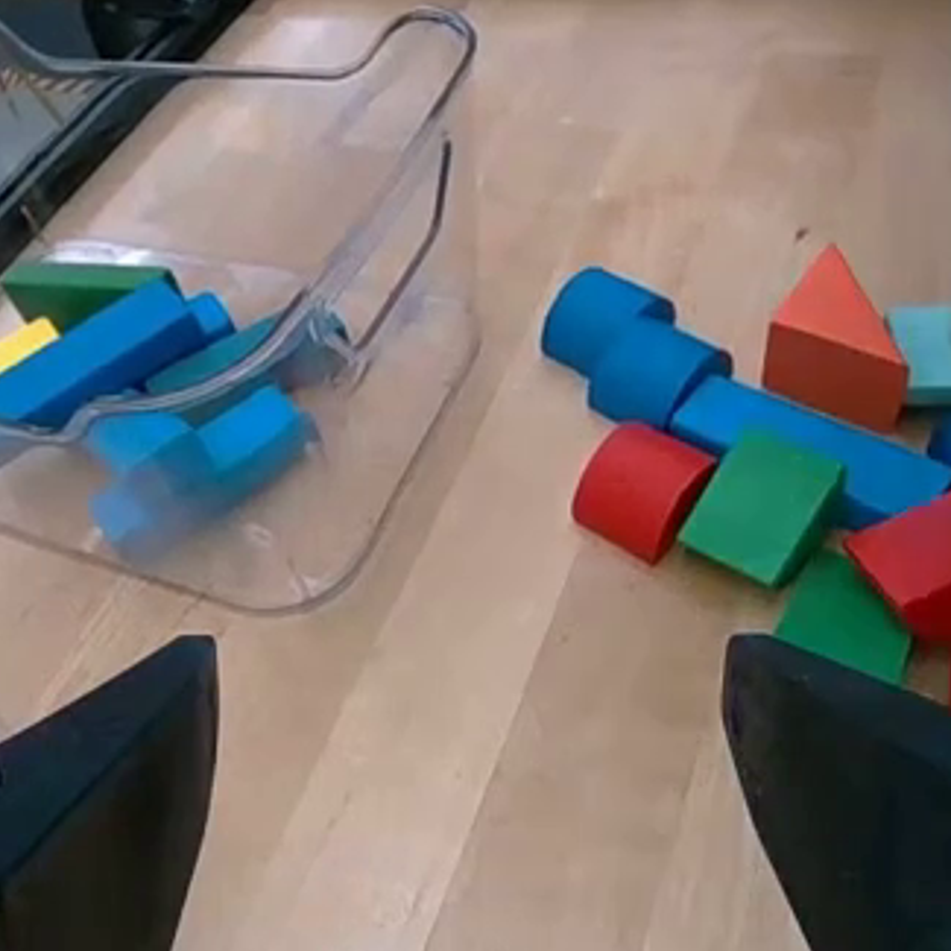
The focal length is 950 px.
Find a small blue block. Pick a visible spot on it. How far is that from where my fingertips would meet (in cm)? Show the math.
Where the fingertips would meet: at (464, 694), depth: about 11.0 cm
Small blue block: at (598, 299), depth: about 31.1 cm
Forward = object depth - fingertip depth = 31.1 - 11.0 = 20.1 cm
Right of the fingertips: about 6.3 cm
Down from the fingertips: about -9.4 cm
Total distance = sqrt(forward^2 + right^2 + down^2) = sqrt(20.1^2 + 6.3^2 + (-9.4)^2) = 23.1 cm
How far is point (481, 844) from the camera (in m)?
0.233
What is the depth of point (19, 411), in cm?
32.8
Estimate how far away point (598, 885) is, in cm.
22.1
